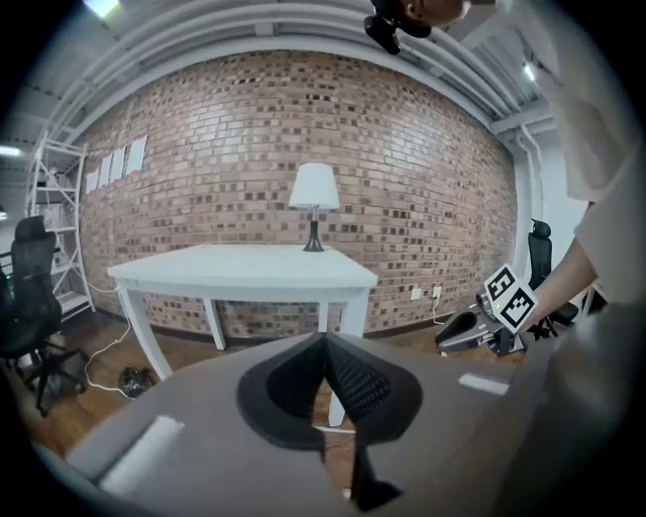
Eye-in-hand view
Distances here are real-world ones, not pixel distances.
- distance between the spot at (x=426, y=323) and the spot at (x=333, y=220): 48.9 in
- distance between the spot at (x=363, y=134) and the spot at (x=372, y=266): 34.7 in
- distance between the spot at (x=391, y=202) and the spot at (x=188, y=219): 51.6 in
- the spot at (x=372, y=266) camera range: 39.0 in
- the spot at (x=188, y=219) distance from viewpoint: 29.9 in
